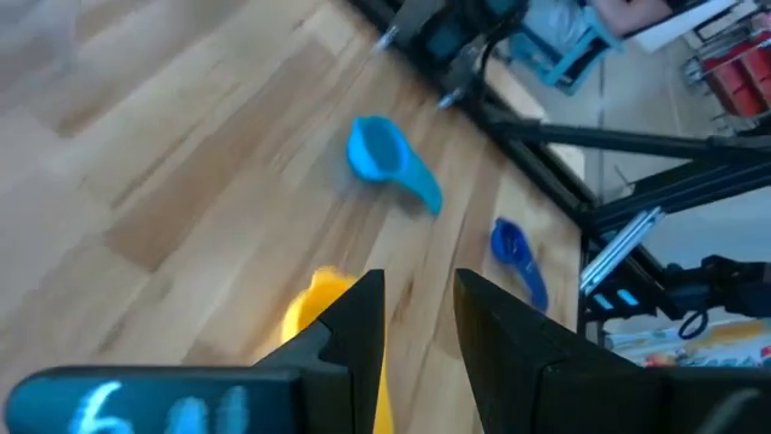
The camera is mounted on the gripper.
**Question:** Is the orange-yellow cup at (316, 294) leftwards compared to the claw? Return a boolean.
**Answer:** true

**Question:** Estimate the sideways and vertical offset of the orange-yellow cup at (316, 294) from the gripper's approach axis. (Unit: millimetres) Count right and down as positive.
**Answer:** [-62, 91]

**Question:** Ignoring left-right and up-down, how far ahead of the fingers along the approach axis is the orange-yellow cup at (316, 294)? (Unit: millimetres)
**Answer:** 149

